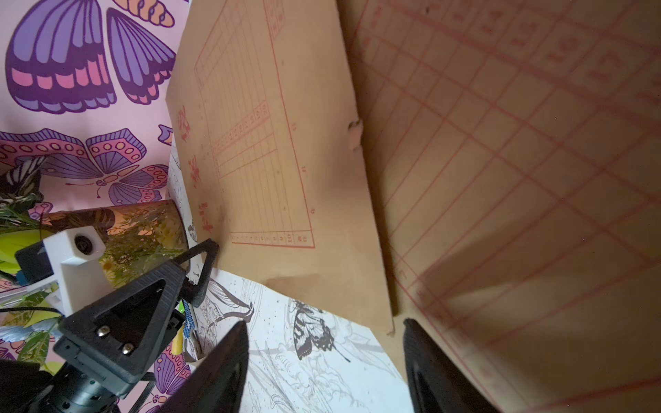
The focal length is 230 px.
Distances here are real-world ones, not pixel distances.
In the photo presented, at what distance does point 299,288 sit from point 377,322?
6.5 centimetres

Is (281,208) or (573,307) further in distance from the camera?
(281,208)

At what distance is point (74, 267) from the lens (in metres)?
0.213

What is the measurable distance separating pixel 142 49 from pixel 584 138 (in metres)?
0.383

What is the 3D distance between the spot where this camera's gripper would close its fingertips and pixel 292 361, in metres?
0.137

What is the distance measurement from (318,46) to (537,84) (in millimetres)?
89

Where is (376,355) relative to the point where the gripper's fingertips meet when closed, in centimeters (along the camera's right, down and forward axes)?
(2.8, 2.9, 3.5)

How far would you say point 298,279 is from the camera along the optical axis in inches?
6.46

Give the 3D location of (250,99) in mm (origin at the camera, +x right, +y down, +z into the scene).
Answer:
(-53, -69, 167)

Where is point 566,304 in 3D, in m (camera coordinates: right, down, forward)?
(0.070, 0.028, 0.067)

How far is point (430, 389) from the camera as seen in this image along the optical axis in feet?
0.243

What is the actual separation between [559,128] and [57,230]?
514 millimetres

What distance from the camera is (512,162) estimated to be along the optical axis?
70mm

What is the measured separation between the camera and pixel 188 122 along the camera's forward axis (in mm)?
276

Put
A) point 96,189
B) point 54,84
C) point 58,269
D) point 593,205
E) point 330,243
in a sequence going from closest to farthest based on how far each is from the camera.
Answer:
point 593,205 → point 330,243 → point 58,269 → point 54,84 → point 96,189

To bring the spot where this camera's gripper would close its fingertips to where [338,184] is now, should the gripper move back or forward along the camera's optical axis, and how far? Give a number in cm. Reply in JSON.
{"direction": "forward", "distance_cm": 2.6}

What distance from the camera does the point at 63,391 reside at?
0.197 m

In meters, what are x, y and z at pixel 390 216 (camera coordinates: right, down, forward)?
(0.029, 0.006, 0.103)

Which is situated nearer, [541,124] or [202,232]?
[541,124]

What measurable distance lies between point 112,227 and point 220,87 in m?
0.319

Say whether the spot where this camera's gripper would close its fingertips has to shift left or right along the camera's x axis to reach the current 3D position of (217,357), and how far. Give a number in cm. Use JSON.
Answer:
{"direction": "left", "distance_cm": 3.5}

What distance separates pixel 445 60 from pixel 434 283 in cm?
7.7

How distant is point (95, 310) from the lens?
173mm

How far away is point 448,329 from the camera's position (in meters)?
0.094

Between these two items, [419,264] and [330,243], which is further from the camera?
[330,243]

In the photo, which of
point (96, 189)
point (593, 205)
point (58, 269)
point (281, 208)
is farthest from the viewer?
point (96, 189)

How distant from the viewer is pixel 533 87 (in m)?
0.064
